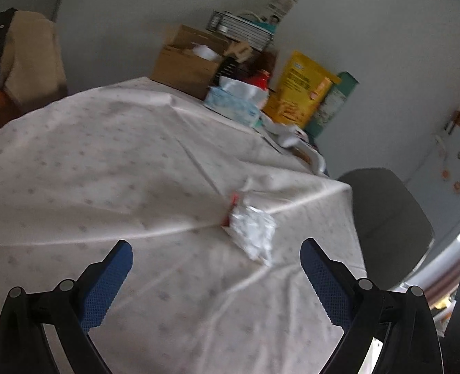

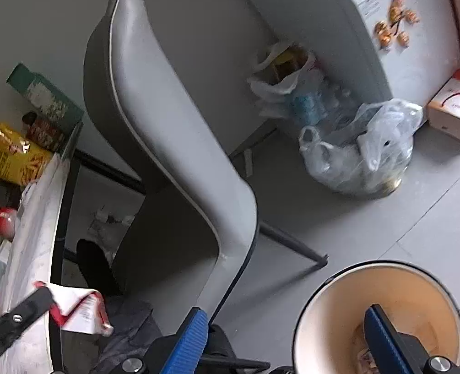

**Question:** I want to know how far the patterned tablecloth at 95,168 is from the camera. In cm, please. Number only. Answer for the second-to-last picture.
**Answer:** 22.1

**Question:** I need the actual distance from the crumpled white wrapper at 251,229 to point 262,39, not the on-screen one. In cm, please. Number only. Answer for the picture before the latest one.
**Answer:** 78.0

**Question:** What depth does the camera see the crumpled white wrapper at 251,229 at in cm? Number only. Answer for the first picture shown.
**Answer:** 23.2

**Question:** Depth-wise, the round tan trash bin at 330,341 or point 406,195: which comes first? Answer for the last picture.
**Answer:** round tan trash bin at 330,341

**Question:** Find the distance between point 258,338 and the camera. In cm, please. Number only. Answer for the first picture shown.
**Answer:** 17.5

